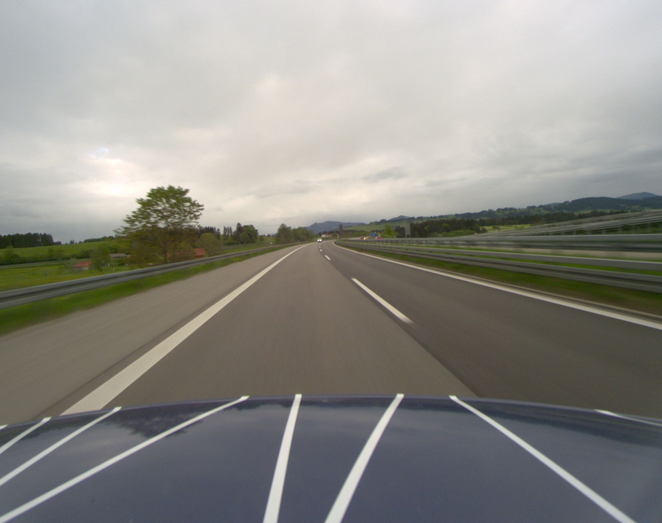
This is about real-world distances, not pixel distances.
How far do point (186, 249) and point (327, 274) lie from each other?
1949 centimetres

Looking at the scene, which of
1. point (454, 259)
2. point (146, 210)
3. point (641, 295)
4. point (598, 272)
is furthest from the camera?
point (146, 210)

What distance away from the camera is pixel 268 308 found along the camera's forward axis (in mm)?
7452

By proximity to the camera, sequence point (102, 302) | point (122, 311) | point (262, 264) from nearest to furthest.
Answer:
point (122, 311), point (102, 302), point (262, 264)

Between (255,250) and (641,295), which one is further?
(255,250)

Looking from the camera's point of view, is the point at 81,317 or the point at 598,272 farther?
the point at 598,272

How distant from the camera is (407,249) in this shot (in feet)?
72.7

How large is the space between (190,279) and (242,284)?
3571mm

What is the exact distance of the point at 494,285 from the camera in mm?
10391

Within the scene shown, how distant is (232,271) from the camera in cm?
1617

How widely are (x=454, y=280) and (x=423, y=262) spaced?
5.33 meters

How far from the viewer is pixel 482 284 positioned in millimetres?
10831

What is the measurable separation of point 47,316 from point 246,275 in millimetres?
8549

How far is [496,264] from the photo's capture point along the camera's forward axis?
10.9m

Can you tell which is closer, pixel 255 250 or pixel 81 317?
pixel 81 317

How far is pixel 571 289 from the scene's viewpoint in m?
8.07

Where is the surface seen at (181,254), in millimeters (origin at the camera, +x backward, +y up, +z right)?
(-25708, 586, -13511)

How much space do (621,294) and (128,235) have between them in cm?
3025

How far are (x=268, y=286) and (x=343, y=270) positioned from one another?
5.61m

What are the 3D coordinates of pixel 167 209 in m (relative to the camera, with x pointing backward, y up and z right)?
(-27.08, 4.96, -15.76)

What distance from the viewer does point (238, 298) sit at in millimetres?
8778

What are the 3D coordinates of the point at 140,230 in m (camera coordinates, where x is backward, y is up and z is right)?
(-22.42, 2.48, -15.33)

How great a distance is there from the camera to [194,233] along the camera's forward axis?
28.1 m
